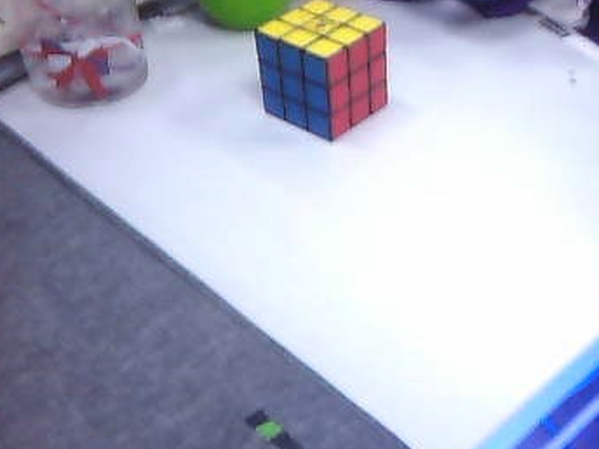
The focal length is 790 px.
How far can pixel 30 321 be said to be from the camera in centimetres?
35.9

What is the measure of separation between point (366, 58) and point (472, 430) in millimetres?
248

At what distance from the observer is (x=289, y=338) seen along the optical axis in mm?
366

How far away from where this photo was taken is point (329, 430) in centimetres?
29.1

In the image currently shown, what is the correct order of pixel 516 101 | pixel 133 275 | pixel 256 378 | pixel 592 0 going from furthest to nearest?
pixel 592 0
pixel 516 101
pixel 133 275
pixel 256 378

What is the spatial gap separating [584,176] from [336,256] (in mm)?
156

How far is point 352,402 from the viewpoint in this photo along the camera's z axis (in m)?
0.306

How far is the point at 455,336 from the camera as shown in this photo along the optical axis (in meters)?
0.357

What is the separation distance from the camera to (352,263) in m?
0.401

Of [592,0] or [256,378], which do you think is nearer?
[256,378]

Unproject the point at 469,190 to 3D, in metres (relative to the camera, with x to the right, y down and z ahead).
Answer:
(0.096, -0.019, 0.440)

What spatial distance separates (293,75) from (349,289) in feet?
0.507

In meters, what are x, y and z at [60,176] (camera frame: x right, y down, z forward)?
(-0.126, -0.025, 0.445)

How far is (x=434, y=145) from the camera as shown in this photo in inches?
18.77

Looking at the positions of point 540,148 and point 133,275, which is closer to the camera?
point 133,275

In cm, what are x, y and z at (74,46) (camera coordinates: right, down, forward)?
(-13.5, -10.8, 51.0)

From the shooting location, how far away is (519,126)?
487 mm

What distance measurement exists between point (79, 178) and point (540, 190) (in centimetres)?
26.4

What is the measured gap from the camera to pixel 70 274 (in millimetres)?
381

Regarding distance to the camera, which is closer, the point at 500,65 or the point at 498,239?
the point at 498,239

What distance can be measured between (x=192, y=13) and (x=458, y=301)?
1.210 ft

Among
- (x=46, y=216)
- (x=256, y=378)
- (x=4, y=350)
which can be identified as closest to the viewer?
(x=256, y=378)

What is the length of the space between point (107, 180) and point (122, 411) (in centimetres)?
19.3
